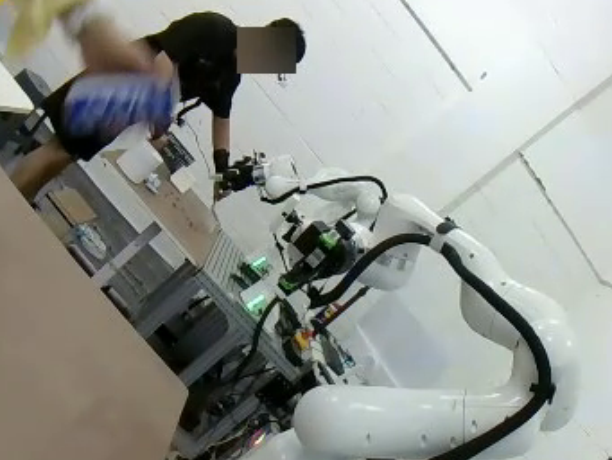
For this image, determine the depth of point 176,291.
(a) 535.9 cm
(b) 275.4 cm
(b)
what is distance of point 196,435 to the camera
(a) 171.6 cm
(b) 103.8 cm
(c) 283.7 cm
(c)
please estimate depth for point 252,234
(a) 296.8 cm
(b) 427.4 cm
(b)
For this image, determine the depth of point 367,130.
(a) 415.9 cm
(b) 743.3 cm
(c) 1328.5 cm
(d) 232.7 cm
(a)
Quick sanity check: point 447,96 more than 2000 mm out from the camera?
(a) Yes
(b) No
(a)
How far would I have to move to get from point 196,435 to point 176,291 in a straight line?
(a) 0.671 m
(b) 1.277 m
(a)
